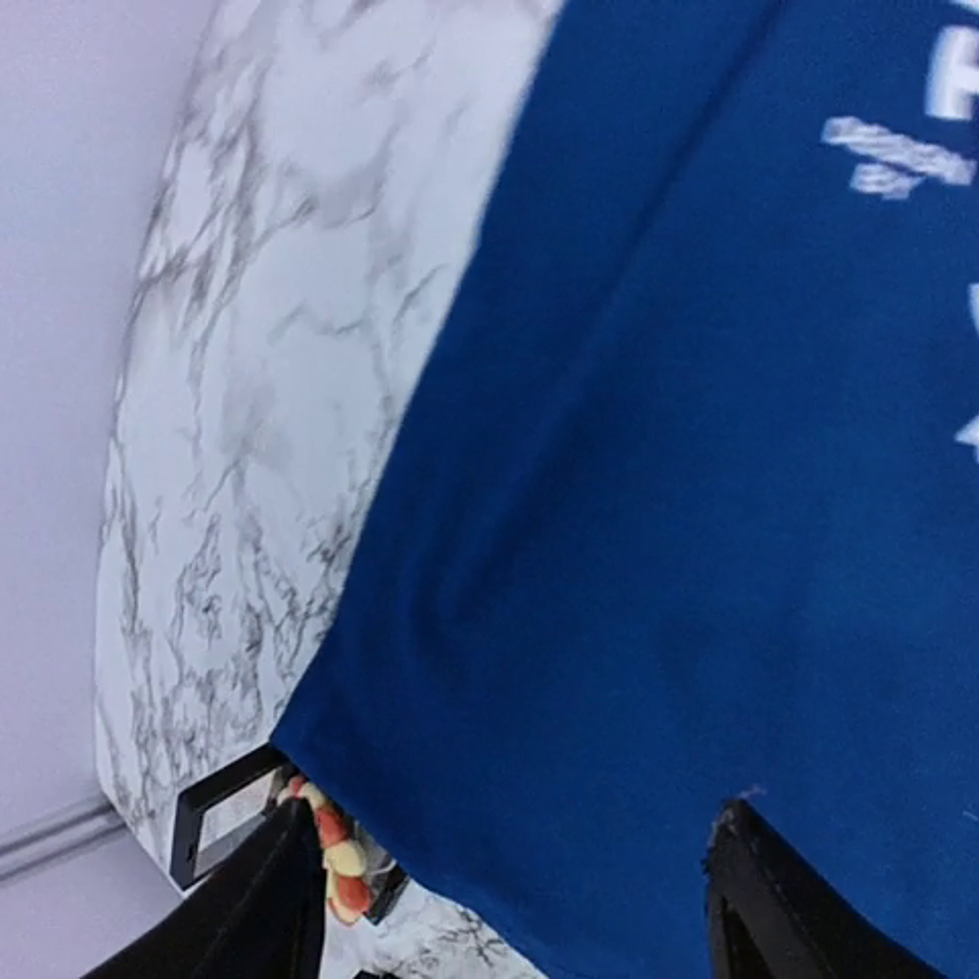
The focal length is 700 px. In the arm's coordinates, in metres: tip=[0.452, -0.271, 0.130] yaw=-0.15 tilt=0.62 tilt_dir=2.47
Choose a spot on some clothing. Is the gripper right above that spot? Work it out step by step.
Clothing: pixel (769, 504)
Spot straight below the gripper: (719, 625)
Gap right in the picture: about 0.012 m
Gap up in the picture: about 0.035 m
Picture right, in the arm's axes = (cos(yaw), sin(yaw)) = (cos(-0.15), sin(-0.15)) = (0.989, -0.149)
Picture up, in the arm's axes = (-sin(yaw), cos(yaw)) = (0.149, 0.989)
Move = gap right * picture right + gap up * picture up = 0.012 * (0.989, -0.149) + 0.035 * (0.149, 0.989) = (0.017, 0.033) m
New position = tip + move = (0.452, -0.271) + (0.017, 0.033) = (0.469, -0.238) m
Length of the move = sqrt(0.017^2 + 0.033^2) = 0.037 m
Lined up (within 0.02 m)? 0.037 >= 0.02, so no
